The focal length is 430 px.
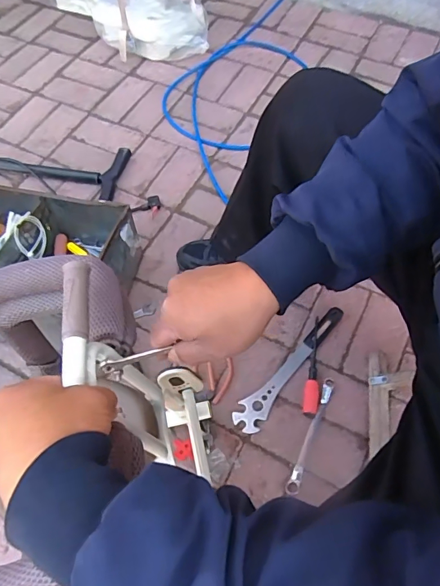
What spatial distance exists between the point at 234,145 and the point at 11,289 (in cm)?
80.6

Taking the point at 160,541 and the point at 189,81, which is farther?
the point at 189,81

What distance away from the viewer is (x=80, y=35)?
55.48 inches

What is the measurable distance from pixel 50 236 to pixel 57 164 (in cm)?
25.1

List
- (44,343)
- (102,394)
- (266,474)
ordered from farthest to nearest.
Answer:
1. (266,474)
2. (44,343)
3. (102,394)

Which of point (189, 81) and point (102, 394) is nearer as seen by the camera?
point (102, 394)

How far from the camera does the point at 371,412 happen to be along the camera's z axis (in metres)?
0.793

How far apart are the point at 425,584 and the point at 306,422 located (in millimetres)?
621

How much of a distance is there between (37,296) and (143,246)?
1.728ft

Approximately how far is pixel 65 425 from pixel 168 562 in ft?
0.360

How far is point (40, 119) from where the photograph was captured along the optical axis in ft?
3.922

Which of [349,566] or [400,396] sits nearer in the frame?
[349,566]

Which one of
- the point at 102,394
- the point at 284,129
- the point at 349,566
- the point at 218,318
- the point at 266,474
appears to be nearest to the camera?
the point at 349,566

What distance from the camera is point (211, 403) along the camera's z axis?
0.812 metres

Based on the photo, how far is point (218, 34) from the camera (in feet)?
4.479

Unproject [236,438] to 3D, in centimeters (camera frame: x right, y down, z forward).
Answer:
(2.9, 26.6, 79.2)

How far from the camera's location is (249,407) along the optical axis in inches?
32.20

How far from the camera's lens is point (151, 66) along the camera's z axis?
1.321m

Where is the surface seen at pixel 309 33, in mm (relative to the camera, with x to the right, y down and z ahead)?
(286, -827, 1380)

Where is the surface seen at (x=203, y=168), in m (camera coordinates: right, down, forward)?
(-0.043, -0.321, 1.122)

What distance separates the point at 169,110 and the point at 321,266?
1010 mm

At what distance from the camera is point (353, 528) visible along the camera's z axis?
23.2 centimetres

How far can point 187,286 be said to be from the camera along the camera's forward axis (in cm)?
37.9
